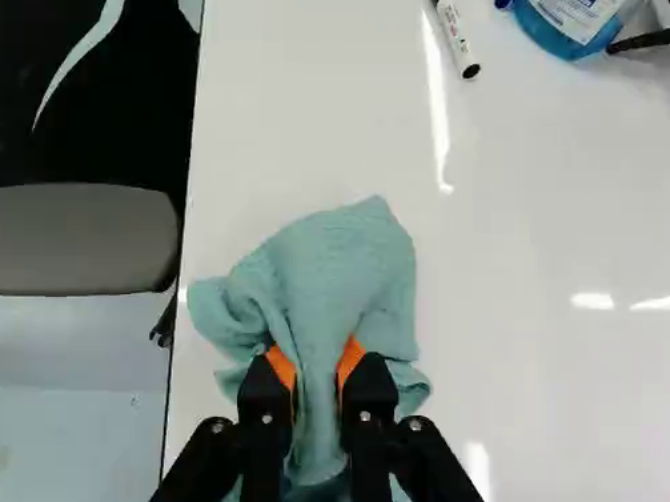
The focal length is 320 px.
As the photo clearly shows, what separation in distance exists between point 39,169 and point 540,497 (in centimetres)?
74.3

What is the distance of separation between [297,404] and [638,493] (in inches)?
11.20

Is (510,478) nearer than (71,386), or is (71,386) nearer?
(510,478)

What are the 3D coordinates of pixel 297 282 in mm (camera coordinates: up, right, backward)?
(-14, -16, -131)

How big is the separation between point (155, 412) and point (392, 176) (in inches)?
38.39

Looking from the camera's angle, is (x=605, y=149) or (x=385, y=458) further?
(x=605, y=149)

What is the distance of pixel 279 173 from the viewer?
0.290m

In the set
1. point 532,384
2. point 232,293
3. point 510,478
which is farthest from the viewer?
point 532,384

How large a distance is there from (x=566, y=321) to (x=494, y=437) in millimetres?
112

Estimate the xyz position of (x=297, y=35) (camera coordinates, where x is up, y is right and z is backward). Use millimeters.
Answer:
(216, -39, -348)

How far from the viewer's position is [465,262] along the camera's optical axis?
274mm

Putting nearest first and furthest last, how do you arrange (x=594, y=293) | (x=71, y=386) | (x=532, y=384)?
(x=532, y=384) < (x=594, y=293) < (x=71, y=386)

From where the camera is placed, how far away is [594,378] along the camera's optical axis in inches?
9.78

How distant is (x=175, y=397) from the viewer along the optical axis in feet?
0.711

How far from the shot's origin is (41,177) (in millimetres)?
488

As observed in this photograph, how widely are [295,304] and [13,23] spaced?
620 mm

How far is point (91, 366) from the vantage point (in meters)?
0.888

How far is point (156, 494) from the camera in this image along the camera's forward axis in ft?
0.286

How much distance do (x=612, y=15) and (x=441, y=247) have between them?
0.260 metres

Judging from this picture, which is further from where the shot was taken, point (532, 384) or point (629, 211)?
point (629, 211)

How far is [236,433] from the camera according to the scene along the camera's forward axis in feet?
0.358

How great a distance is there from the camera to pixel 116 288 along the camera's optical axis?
9.41 inches

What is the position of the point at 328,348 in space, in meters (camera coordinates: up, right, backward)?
(-0.038, -0.003, -0.122)
